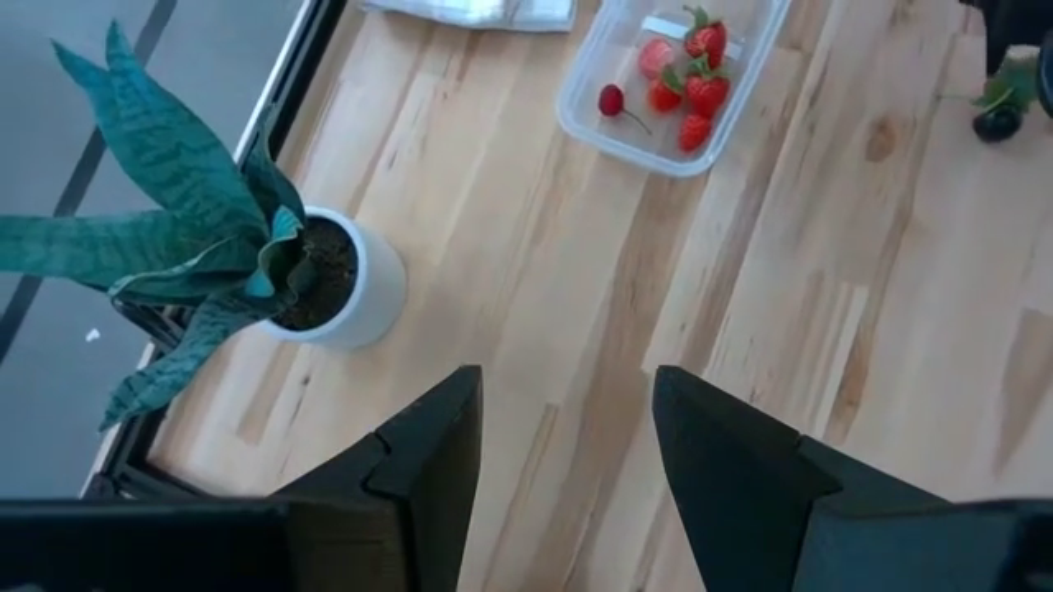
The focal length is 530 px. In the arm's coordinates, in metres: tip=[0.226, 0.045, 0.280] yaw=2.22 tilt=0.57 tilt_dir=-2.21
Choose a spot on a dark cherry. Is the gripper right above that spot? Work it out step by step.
Dark cherry: pixel (996, 124)
Where the gripper would land: (615, 404)
Gap right in the image ≈ 0.273 m
Gap up in the image ≈ 0.194 m
Image right, in the arm's axes = (cos(yaw), sin(yaw)) = (cos(2.22), sin(2.22)) = (-0.605, 0.797)
Image up, in the arm's axes = (-sin(yaw), cos(yaw)) = (-0.797, -0.605)
Move = gap right × image right + gap up × image up = 0.273 × (-0.605, 0.797) + 0.194 × (-0.797, -0.605) = (-0.320, 0.100) m
Target = tip + move = (0.226, 0.045) + (-0.320, 0.100) = (-0.094, 0.145) m
Distance to move = √((-0.320)² + 0.100²) = 0.335 m
Lined up (within 0.02 m)? 0.335 ≥ 0.02, so no
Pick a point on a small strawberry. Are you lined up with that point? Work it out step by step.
Small strawberry: pixel (667, 87)
Where the gripper would land: (615, 404)
Gap right in the image ≈ 0.048 m
Gap up in the image ≈ 0.244 m
Image right, in the arm's axes = (cos(yaw), sin(yaw)) = (cos(2.22), sin(2.22)) = (-0.605, 0.797)
Image up, in the arm's axes = (-sin(yaw), cos(yaw)) = (-0.797, -0.605)
Move = gap right × image right + gap up × image up = 0.048 × (-0.605, 0.797) + 0.244 × (-0.797, -0.605) = (-0.224, -0.109) m
Target = tip + move = (0.226, 0.045) + (-0.224, -0.109) = (0.002, -0.064) m
Distance to move = √((-0.224)² + (-0.109)²) = 0.249 m
Lined up (within 0.02 m)? 0.249 ≥ 0.02, so no
